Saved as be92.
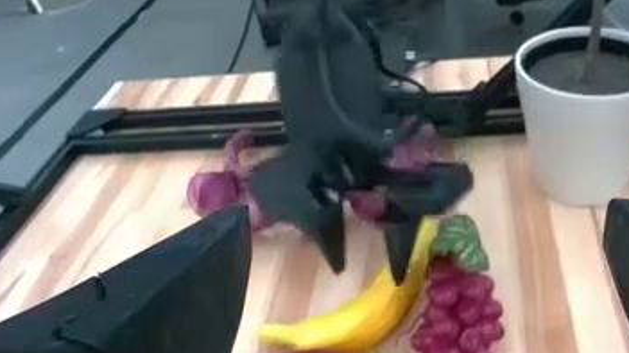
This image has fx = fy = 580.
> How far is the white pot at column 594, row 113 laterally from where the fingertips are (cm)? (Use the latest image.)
right by 17.5 centimeters
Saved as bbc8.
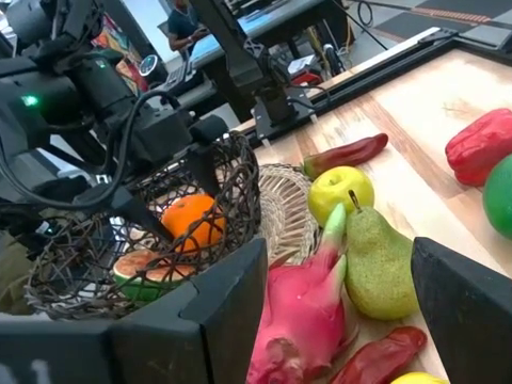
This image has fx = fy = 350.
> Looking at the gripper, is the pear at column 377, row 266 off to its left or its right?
right
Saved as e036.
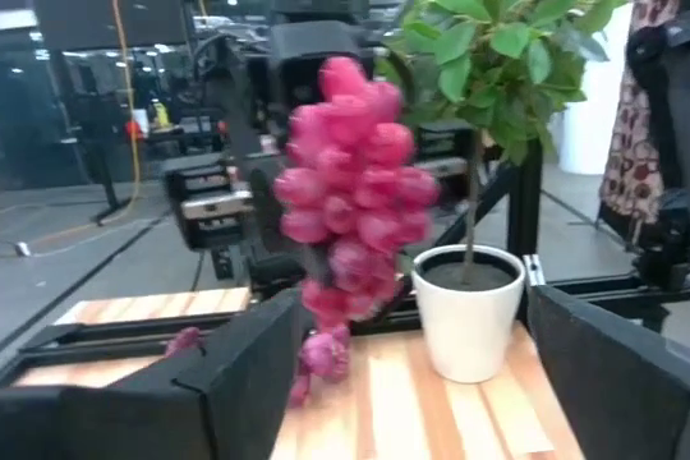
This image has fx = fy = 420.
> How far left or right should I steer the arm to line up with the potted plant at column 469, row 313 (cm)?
right by 9.0 centimeters
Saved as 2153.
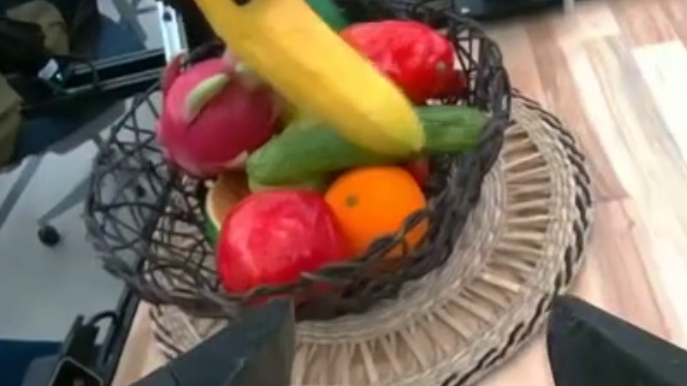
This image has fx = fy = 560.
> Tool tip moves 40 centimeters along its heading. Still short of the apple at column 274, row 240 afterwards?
no
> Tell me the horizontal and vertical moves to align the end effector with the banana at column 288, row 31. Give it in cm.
left by 5.3 centimeters and up by 5.0 centimeters
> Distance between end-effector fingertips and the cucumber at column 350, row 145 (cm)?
26.0 centimeters
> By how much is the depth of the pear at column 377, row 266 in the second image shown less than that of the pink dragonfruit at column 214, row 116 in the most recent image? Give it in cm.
13.5 centimeters
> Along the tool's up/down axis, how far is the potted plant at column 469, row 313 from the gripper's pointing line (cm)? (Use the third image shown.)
down by 18.3 centimeters
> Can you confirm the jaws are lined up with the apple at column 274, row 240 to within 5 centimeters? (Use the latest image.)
no
